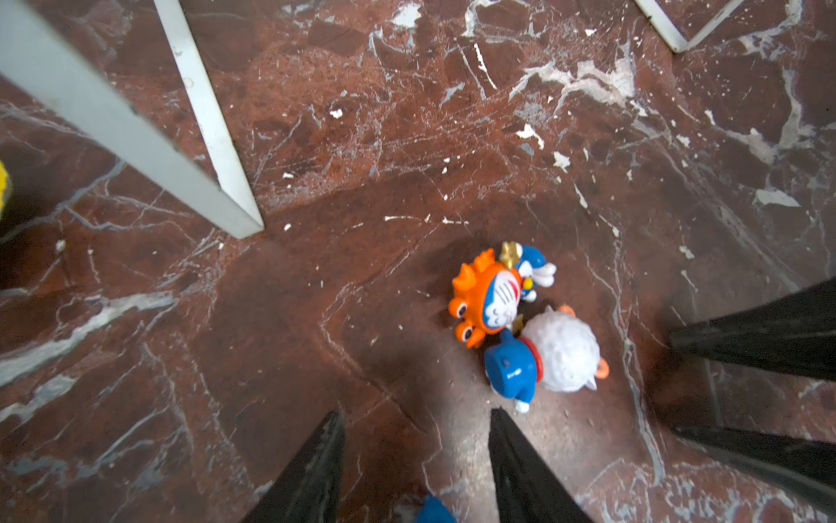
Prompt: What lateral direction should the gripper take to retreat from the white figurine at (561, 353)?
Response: left

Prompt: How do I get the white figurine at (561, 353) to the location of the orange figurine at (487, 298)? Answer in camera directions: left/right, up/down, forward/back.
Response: 0.028 m to the left / 0.019 m up / 0.003 m forward

